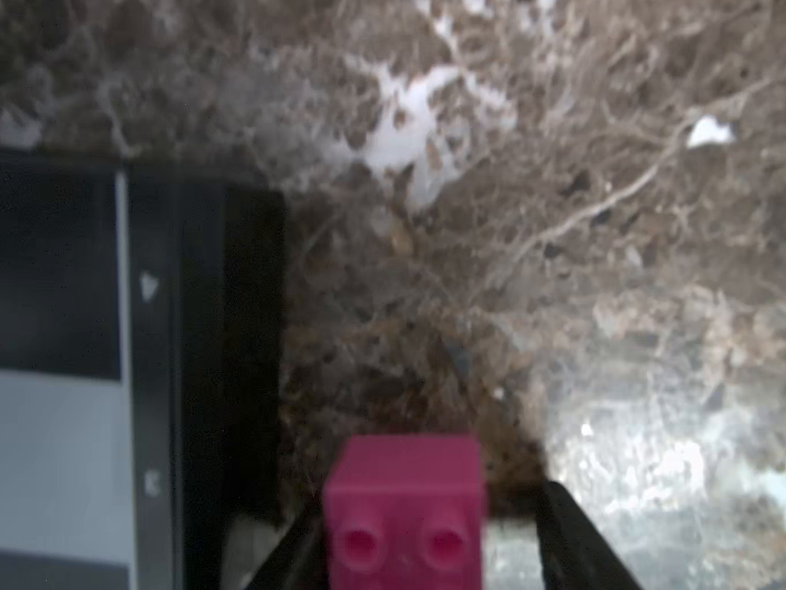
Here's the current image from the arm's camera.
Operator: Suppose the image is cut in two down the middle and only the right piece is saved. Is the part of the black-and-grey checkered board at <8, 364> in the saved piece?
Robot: No.
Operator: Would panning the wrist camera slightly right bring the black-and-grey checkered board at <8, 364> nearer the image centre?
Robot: No.
